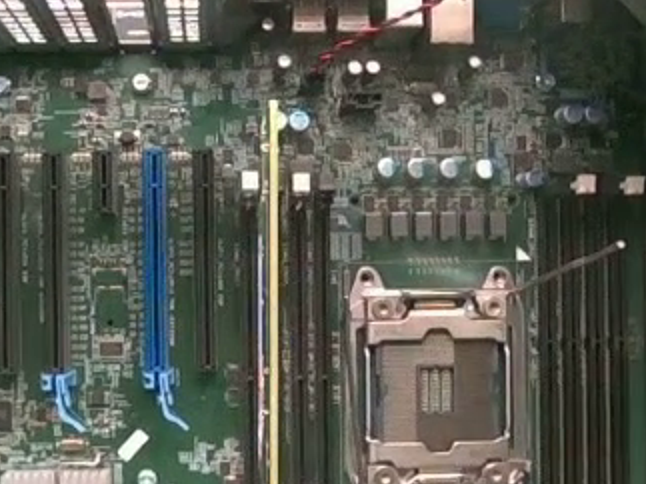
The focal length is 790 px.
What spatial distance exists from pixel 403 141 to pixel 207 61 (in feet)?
0.291

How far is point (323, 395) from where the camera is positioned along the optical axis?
32.5 cm

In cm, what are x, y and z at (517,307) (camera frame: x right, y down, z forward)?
(8.0, 2.8, 34.0)

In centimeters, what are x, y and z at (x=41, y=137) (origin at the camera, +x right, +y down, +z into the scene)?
(-11.7, -4.4, 31.8)

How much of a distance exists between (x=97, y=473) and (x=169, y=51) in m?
0.177

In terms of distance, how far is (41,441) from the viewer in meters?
0.310

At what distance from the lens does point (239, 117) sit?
0.330 meters

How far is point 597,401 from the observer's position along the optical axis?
34.2cm

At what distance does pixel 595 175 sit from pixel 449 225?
0.198ft

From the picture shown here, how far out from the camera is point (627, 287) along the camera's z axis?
351mm

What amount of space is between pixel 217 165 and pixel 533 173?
0.132 meters

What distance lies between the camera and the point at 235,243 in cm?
32.7

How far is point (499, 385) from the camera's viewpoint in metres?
0.337

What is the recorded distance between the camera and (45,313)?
0.310 m

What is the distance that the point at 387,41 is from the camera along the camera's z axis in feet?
1.081

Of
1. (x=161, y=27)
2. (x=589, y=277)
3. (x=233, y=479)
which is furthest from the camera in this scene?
(x=589, y=277)

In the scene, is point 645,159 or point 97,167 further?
point 645,159

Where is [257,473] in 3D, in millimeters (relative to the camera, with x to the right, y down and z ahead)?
(-27, 95, 320)

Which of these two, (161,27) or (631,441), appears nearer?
(161,27)

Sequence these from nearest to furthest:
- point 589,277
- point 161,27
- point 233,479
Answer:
1. point 161,27
2. point 233,479
3. point 589,277

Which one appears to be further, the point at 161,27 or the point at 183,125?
the point at 183,125

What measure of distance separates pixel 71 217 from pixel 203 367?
3.25 inches

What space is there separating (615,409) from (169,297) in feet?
0.630
